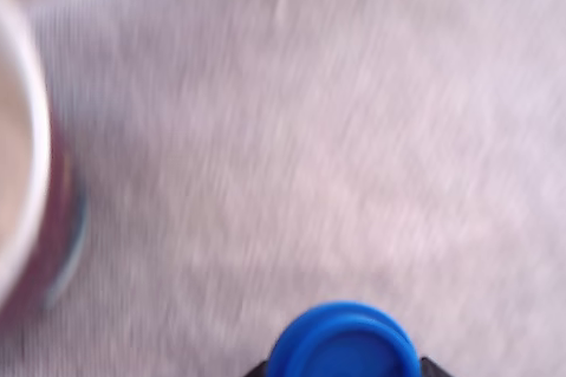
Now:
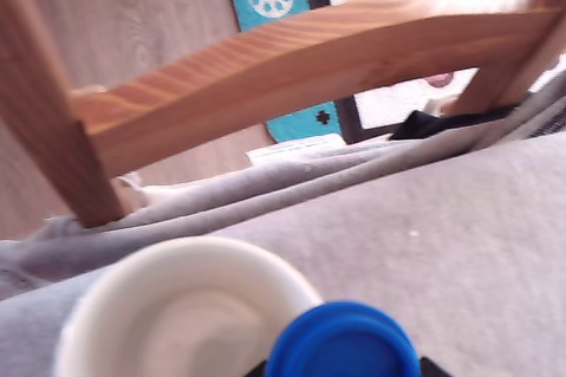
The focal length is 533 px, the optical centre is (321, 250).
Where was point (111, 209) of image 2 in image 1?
out of view
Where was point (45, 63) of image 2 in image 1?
out of view
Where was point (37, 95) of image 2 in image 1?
out of view
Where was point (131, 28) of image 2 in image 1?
out of view
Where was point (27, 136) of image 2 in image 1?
out of view
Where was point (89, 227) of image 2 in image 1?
out of view
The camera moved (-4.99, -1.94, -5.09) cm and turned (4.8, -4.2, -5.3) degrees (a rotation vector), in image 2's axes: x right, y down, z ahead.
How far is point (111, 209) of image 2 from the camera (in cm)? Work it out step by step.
In image 1: out of view, so can't triangulate
Estimated depth ≈ 32.6 cm
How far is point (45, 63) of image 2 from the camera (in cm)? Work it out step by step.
In image 1: out of view, so can't triangulate
Estimated depth ≈ 20.6 cm
